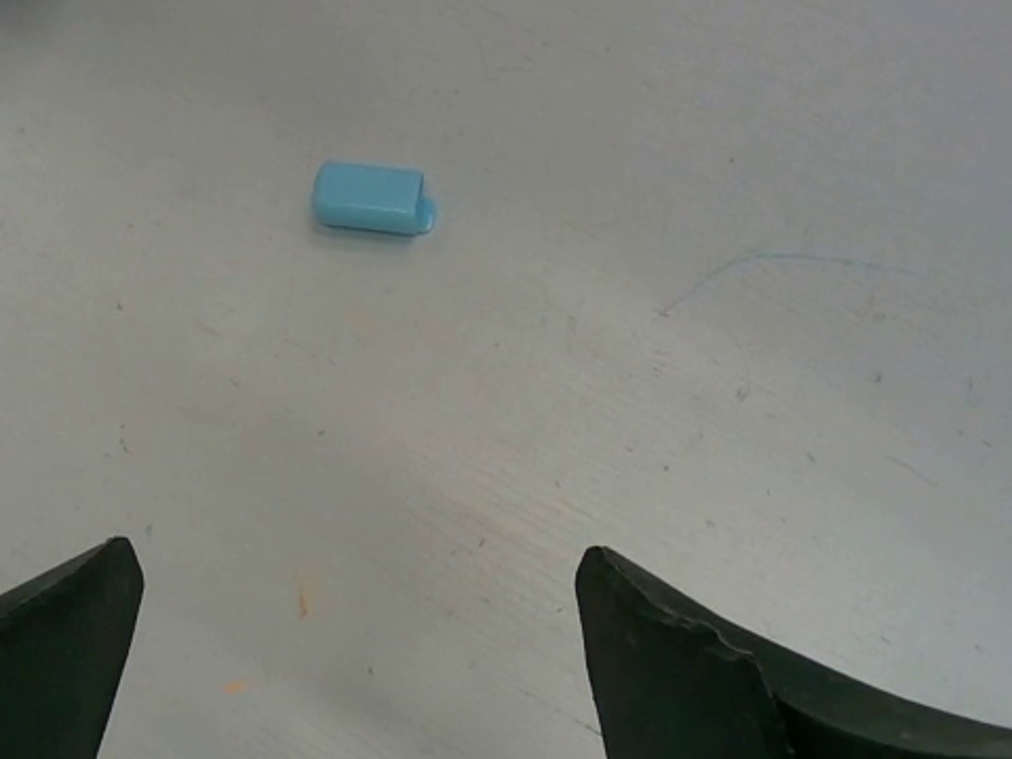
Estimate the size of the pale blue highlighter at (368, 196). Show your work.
Physical size ≈ 4.5 cm
Endpoints: (315, 190), (434, 205)
Apparent size = sqrt((434 - 315)^2 + (205 - 190)^2) = 120 px
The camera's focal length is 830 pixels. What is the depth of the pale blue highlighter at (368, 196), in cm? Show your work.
Distance = focal length * physical size / apparent size = 830 * 4.5 / 120 = 31.1 cm
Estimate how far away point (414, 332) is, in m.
0.31
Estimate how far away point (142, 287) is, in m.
0.32
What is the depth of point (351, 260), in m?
0.32
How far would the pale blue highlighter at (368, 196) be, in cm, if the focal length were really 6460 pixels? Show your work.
Distance = focal length * physical size / apparent size = 6460 * 4.5 / 120 = 242.2 cm
